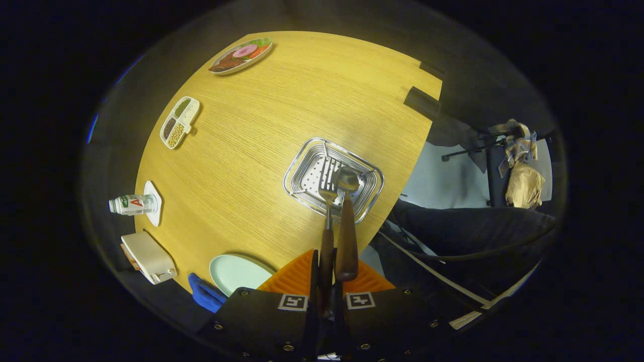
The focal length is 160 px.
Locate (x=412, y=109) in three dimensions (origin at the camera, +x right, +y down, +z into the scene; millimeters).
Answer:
(176, -182, 265)

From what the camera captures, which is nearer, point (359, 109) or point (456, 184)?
point (359, 109)

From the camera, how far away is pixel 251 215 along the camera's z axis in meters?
0.28

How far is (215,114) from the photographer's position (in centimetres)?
29.5

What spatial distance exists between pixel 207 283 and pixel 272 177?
39.1 centimetres

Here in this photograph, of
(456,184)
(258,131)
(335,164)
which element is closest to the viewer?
(335,164)

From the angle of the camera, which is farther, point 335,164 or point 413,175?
point 413,175

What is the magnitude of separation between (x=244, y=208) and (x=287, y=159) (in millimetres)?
131

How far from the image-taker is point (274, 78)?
0.29 m

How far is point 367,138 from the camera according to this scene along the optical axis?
0.880ft

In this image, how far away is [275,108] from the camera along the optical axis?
11.15 inches

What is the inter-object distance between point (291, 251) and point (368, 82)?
412 mm

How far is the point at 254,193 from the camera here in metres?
0.28

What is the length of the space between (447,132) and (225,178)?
1624 mm

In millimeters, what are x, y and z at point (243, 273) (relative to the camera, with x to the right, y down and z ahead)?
(-172, 206, 269)

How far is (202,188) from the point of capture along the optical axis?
28.8 centimetres

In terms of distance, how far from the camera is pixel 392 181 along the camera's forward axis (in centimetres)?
26.3
